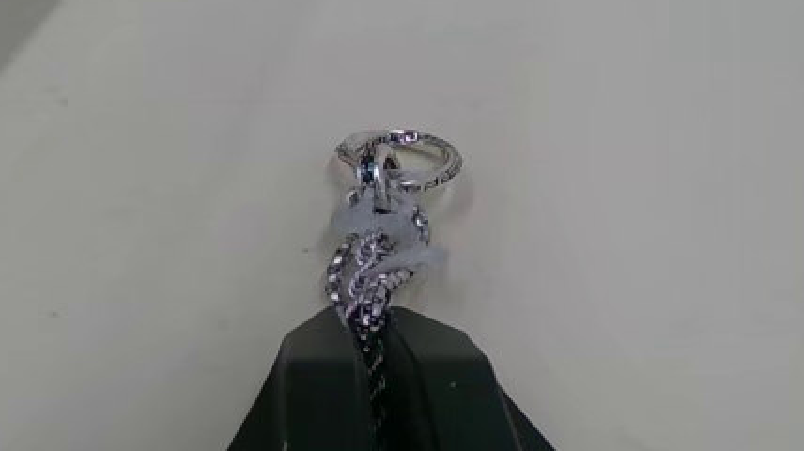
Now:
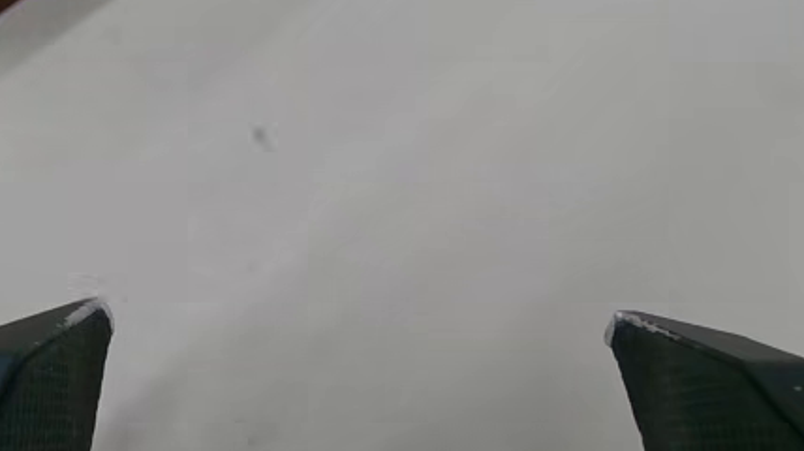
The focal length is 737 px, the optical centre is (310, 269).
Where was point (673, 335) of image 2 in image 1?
on the gripper
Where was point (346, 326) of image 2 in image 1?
[715, 425]
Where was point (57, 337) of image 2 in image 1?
on the gripper
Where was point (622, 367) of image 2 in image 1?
on the gripper
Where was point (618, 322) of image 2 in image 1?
on the gripper
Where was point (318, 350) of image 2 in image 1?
out of view
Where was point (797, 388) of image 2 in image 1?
on the gripper
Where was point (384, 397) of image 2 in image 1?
out of view
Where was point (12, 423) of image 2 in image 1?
on the gripper
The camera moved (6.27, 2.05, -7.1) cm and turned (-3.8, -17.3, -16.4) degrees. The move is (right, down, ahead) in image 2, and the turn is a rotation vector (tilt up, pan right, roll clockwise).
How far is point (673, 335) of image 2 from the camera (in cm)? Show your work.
Same point in image 1: it moves with the camera, so can't triangulate
Estimated depth ≈ 8.7 cm
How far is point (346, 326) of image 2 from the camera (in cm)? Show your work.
Same point in image 1: (715, 425)
Lens distortion: small
Corrected for the turn = (715, 425) rotated by (3.8, 17.3, 16.4) degrees = (983, 574)
Shift in x = 983 - 346 = 637 px
Pixels from centre = 983 - 310 = 673 px
Depth = (focal length × move right - pixels from centre × move ahead) / shift = (737 × 6.27 - 673 × (-7.1)) / 637 = (4620.99 - (-4778.3)) / 637 = 9399.29 / 637 = 14.8 cm
